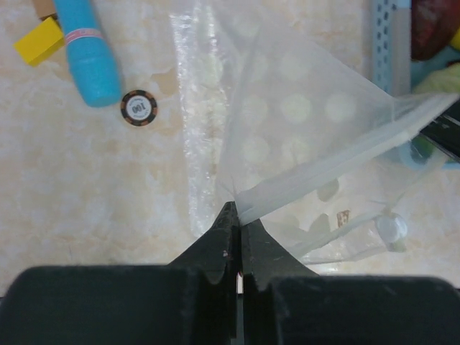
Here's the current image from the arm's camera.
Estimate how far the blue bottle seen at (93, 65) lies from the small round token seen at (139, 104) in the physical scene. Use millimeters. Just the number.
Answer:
60
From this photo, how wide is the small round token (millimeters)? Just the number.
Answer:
40
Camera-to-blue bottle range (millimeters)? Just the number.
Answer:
299
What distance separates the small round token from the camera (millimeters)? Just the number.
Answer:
341
